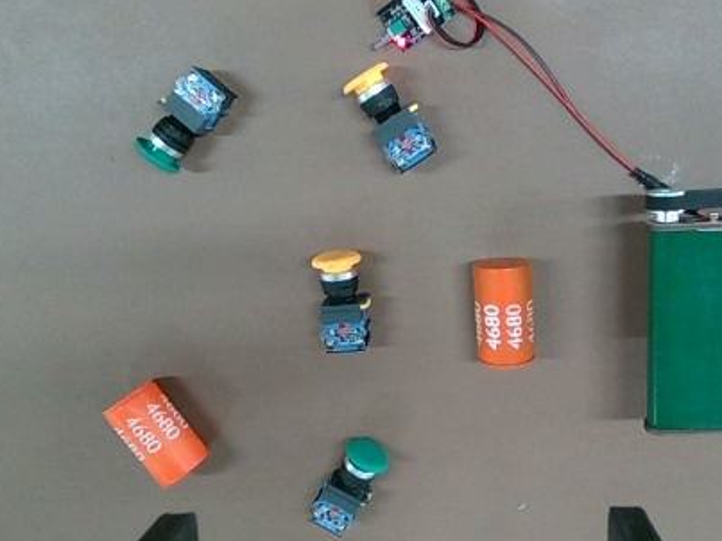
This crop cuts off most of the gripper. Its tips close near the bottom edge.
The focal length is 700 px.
(1) how much to move the arm left or right and up or down so it lines up with the orange cylinder at (504, 282)
In inches, please.
Solution: 1.9 inches right and 0.7 inches up to line up with the orange cylinder at (504, 282).
(2) What distance is the orange cylinder at (504, 282) from the camera at (inches)?
Solution: I'd say 20.5 inches.
